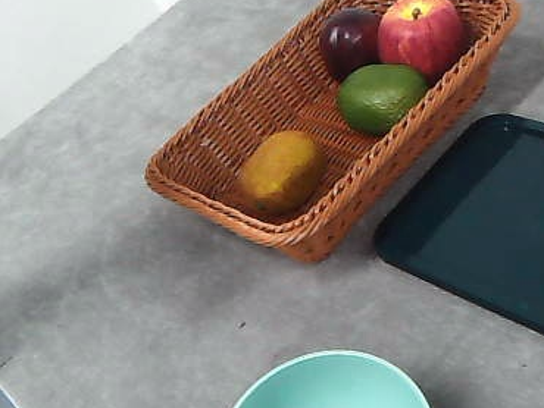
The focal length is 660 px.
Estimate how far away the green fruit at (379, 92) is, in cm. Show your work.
Actual size ≈ 6.1 cm
Opposite edges: (349, 123), (406, 66)
Apparent size = √((406 − 349)² + (123 − 66)²) = 81 px
Distance = focal length × actual size / apparent size = 660 × 6.1 / 81 = 49.7 cm
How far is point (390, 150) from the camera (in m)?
0.461
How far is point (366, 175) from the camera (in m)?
0.454
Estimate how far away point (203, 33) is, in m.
0.800
